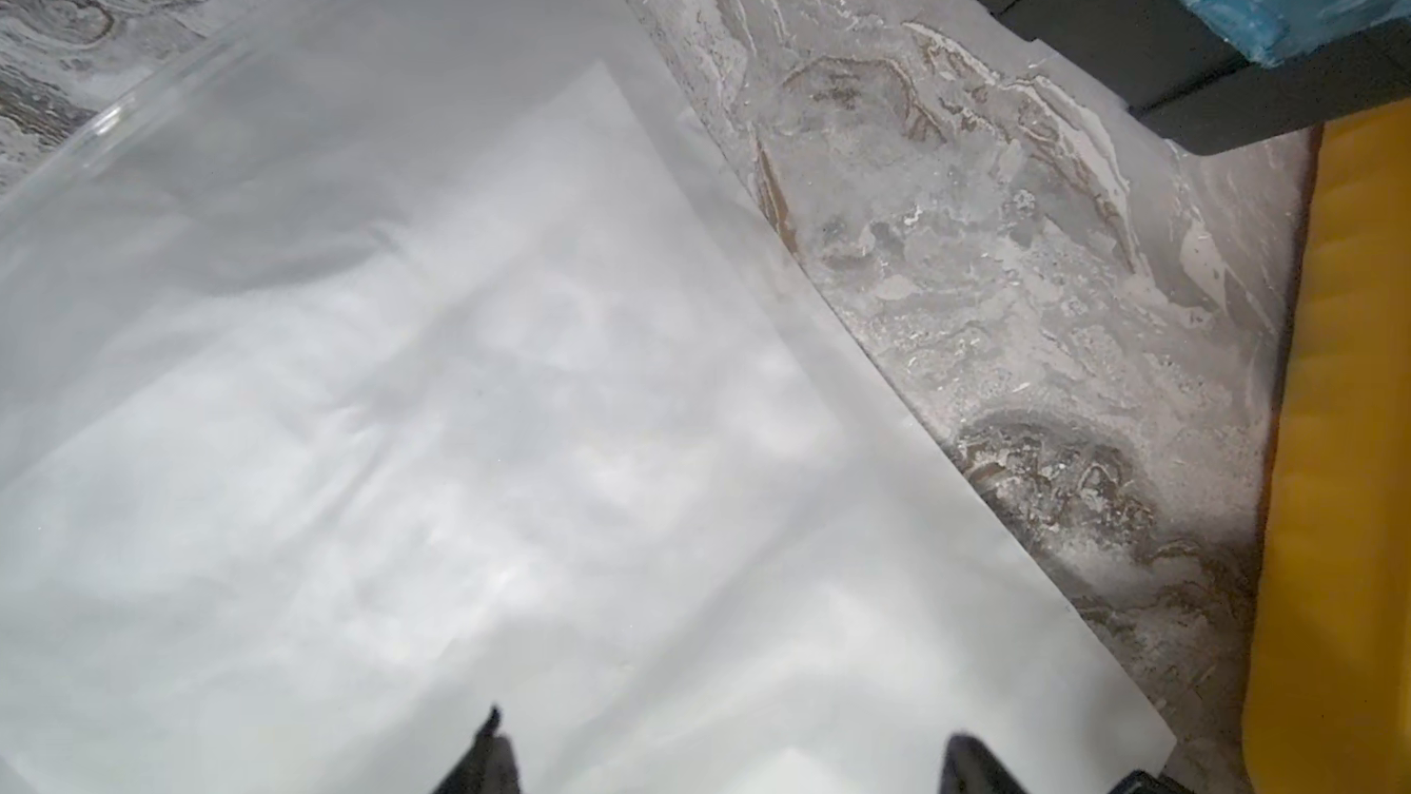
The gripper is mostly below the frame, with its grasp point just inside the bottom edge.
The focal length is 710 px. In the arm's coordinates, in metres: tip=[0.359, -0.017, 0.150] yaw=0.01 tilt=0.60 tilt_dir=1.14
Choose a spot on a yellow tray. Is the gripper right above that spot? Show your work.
Yellow tray: at (1355, 438)
Spot straight below the gripper: (615, 582)
Gap right in the image ≈ 0.261 m
Gap up in the image ≈ 0.039 m
Image right, in the arm's axes = (cos(yaw), sin(yaw)) = (cos(0.01), sin(0.01)) = (1.000, 0.010)
Image up, in the arm's axes = (-sin(yaw), cos(yaw)) = (-0.010, 1.000)
Move = gap right * image right + gap up * image up = 0.261 * (1.000, 0.010) + 0.039 * (-0.010, 1.000) = (0.261, 0.042) m
Target = tip + move = (0.359, -0.017) + (0.261, 0.042) = (0.620, 0.025) m
Length of the move = sqrt(0.261^2 + 0.042^2) = 0.264 m
Lined up (within 0.02 m)? 0.264 >= 0.02, so no
